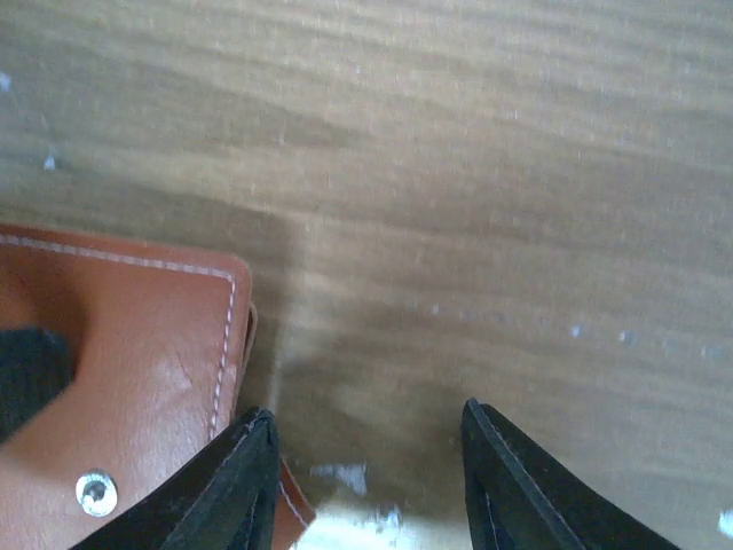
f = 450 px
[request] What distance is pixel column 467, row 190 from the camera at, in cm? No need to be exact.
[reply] 9
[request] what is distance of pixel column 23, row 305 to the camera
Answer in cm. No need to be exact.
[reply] 9
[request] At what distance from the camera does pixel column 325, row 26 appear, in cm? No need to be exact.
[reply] 9
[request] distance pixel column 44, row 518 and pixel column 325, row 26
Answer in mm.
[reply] 119
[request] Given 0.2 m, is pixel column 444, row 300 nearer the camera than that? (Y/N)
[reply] Y
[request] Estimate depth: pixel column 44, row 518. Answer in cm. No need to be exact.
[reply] 9
